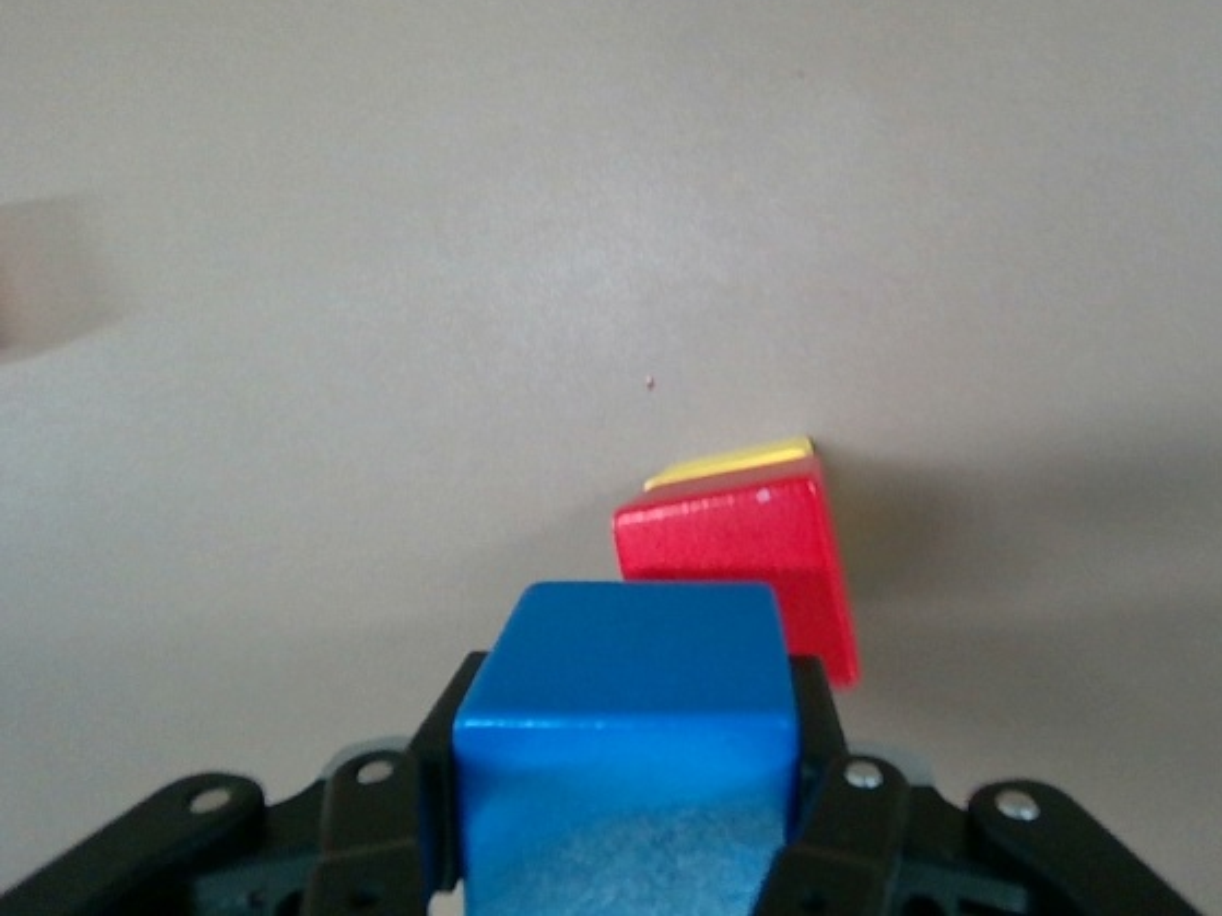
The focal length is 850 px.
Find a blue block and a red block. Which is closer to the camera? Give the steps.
Blue block: at (624, 735), depth ≈ 12.5 cm
Red block: at (755, 523), depth ≈ 20.9 cm
Compare the depths: 12.5 < 20.9
Closer: blue block
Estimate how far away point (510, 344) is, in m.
0.299
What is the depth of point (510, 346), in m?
0.299
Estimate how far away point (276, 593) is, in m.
0.314
